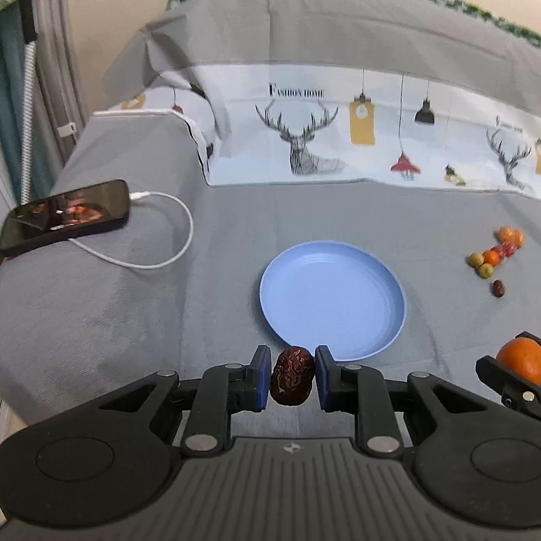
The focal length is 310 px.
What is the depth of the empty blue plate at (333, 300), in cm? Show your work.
Physical size ≈ 19.8 cm
Opposite edges: (260, 281), (405, 317)
Size in the image = √((405 - 260)² + (317 - 281)²) = 149 px
Depth = focal length × physical size / size in the image = 310 × 19.8 / 149 = 41.2 cm
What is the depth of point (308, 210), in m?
0.546
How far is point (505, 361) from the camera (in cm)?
14.8
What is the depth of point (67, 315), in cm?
20.7
